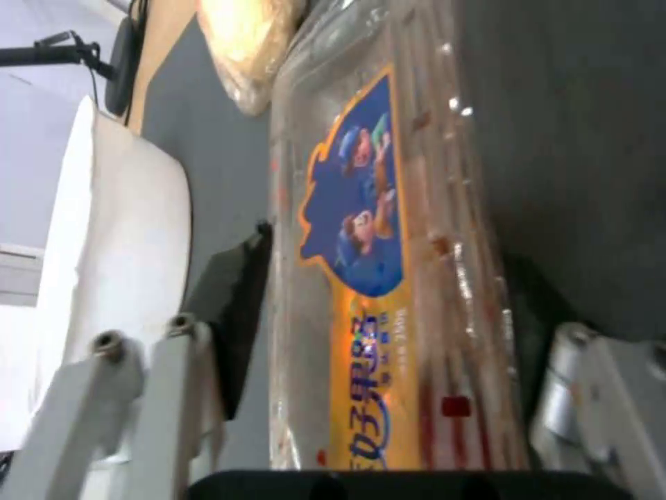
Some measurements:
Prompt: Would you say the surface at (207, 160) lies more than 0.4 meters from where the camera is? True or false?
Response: False

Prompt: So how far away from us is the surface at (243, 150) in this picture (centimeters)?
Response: Approx. 27.0 centimeters

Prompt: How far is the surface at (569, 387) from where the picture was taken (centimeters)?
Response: Approx. 8.3 centimeters

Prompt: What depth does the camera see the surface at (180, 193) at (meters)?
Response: Approx. 0.329 meters

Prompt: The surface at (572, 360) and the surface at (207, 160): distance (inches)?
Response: Approx. 12.0 inches

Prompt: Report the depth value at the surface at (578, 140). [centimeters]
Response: Approx. 11.3 centimeters

